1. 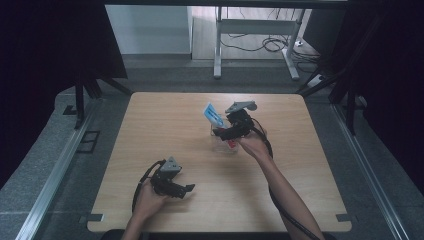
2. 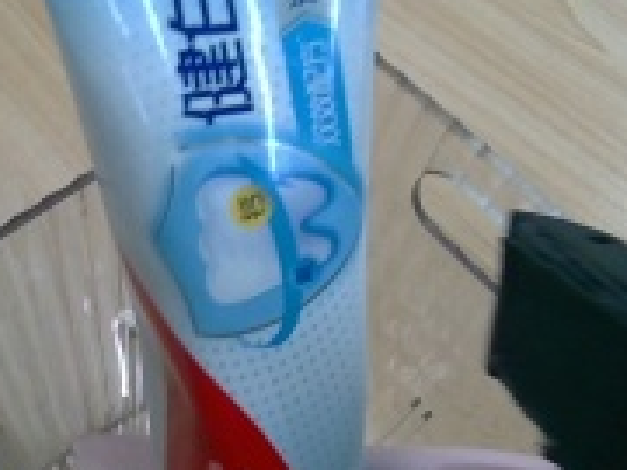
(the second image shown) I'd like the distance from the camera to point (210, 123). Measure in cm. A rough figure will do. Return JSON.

{"result_cm": 10}

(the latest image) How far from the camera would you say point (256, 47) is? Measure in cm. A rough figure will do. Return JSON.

{"result_cm": 10}

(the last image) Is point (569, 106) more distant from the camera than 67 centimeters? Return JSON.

{"result": false}

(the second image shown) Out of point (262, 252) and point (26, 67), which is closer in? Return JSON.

{"result": "point (262, 252)"}

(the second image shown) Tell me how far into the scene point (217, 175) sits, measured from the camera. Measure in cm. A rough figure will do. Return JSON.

{"result_cm": 10}

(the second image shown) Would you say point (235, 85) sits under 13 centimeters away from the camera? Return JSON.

{"result": true}

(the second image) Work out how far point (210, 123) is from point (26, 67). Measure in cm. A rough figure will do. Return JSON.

{"result_cm": 20}

